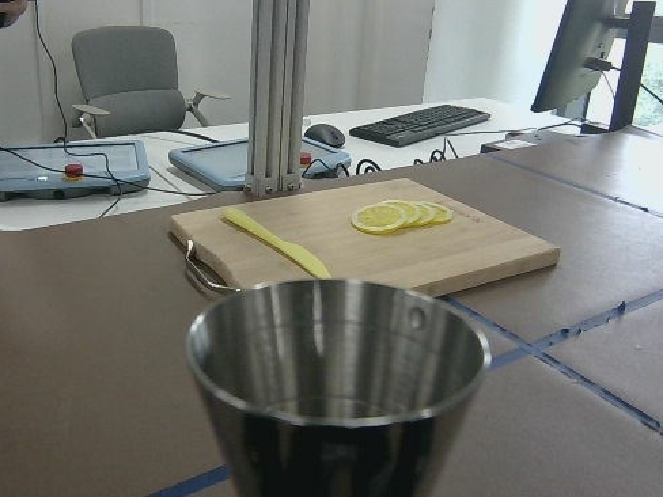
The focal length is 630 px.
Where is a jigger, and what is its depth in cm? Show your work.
Location: (328, 446)
Edges: (203, 398), (469, 398)
Span in pixels = 469 - 203 = 266 px
Physical span ~ 7.2 cm
Distance = focal length * physical span / span in pixels = 630 * 7.2 / 266 = 17.1 cm
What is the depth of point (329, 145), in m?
1.372
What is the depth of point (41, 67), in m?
2.449
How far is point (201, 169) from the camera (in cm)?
111.9
